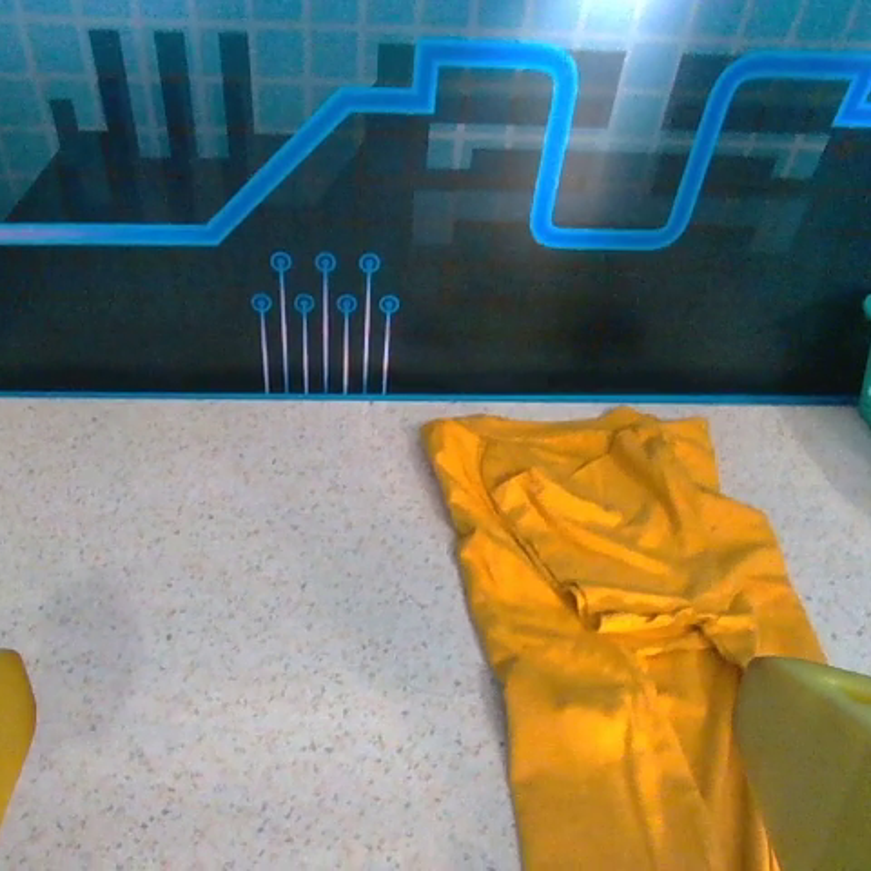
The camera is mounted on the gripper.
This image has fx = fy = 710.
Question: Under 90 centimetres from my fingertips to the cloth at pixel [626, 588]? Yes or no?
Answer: yes

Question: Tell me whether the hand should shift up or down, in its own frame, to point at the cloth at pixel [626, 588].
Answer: down

